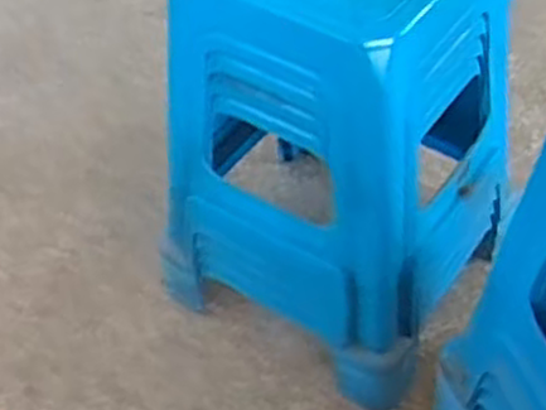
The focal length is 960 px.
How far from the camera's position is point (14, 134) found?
1672 millimetres

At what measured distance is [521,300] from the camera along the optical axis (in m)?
0.854

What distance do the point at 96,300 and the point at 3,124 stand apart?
45.2 cm

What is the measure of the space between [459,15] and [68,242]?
74.9 centimetres

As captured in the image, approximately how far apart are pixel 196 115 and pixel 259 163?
1.478 feet

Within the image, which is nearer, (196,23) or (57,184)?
(196,23)

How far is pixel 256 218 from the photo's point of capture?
113.1 centimetres

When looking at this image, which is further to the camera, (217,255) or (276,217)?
(217,255)

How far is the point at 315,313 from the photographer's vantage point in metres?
1.187

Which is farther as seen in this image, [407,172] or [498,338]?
[407,172]

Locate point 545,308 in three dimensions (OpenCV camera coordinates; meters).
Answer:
(0.237, 0.090, 0.829)

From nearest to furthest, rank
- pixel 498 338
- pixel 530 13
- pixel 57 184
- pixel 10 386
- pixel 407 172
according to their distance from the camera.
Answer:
pixel 498 338 < pixel 407 172 < pixel 10 386 < pixel 57 184 < pixel 530 13

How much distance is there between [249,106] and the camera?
1056 millimetres

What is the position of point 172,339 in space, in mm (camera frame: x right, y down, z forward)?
(-138, 185, 1328)

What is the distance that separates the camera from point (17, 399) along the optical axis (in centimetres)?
135.2

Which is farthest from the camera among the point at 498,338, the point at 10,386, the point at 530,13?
the point at 530,13

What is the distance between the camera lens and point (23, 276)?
4.845 feet

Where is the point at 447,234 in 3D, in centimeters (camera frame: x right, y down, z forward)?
(21.4, 3.6, 116.9)

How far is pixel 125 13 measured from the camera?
1.814m

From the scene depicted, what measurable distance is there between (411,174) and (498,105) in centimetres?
21.9

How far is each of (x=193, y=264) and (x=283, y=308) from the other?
5.55 inches

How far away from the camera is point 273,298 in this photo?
4.044 feet

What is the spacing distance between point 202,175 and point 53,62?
2.367ft
